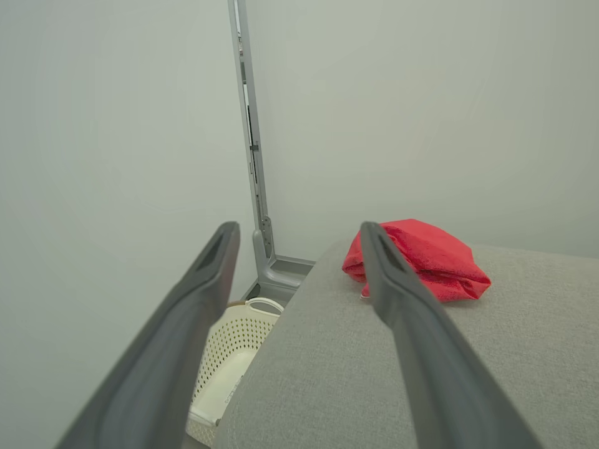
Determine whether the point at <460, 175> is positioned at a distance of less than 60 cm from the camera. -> no
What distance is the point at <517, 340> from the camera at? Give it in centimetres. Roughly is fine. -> 37 cm
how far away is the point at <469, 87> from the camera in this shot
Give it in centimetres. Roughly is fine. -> 72 cm
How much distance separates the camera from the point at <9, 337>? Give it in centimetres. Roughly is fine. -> 38 cm
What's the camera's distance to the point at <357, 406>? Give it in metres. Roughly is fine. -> 0.33 m
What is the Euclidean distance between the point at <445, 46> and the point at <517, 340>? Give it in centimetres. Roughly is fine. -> 65 cm
